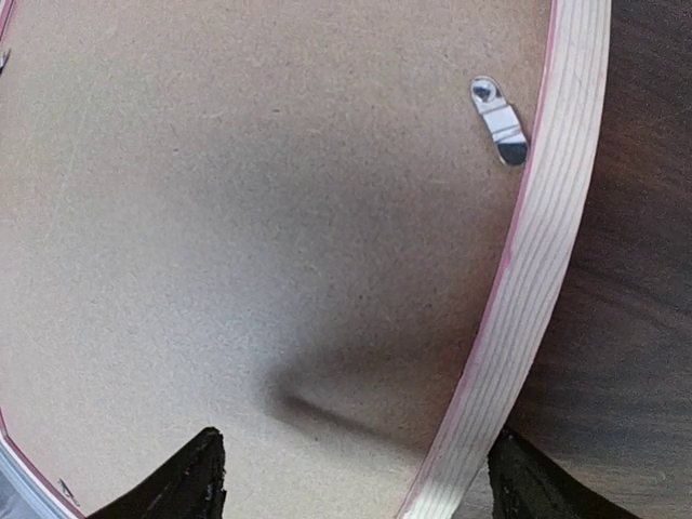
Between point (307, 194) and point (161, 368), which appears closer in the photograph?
point (307, 194)

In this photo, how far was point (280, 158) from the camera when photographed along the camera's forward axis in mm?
104

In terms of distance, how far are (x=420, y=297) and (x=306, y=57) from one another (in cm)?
7.8

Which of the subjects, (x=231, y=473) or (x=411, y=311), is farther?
(x=231, y=473)

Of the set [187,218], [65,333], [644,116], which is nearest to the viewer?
[644,116]

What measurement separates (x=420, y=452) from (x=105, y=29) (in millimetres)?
216

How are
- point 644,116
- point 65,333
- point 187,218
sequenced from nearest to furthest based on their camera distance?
point 644,116 < point 187,218 < point 65,333

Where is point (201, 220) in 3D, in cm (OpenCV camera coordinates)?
(-5.0, -1.2, 11.5)

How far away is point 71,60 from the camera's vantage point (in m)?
0.127

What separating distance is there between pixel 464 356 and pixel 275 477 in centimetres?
8.8

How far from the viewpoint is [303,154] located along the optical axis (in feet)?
0.336

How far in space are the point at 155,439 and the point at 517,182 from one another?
0.178 meters

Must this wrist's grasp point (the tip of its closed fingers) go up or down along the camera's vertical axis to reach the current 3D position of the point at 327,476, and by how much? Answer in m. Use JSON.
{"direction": "down", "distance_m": 0.025}

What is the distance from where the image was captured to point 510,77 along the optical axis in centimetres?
8.4

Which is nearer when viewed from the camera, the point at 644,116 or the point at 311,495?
the point at 644,116

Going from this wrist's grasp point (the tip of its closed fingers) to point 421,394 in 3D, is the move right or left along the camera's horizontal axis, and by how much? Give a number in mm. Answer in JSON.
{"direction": "right", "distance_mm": 19}

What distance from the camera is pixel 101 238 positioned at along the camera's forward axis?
13.0cm

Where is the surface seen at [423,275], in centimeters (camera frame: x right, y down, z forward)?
(1.9, 0.5, 9.8)

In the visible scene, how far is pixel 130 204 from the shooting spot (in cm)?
12.3

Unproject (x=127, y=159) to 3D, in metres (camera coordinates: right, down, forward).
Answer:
(-0.088, -0.038, 0.121)

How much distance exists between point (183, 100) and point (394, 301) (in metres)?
0.098

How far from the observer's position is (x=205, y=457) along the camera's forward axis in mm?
80

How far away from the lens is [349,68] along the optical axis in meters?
0.095

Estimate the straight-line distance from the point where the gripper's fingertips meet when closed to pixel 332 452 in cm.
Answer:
2.7

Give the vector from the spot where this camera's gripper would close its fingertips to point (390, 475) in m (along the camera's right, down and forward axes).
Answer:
(0.012, 0.020, 0.018)

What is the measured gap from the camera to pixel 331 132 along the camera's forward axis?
0.099 meters

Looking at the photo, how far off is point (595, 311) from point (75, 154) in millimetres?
210
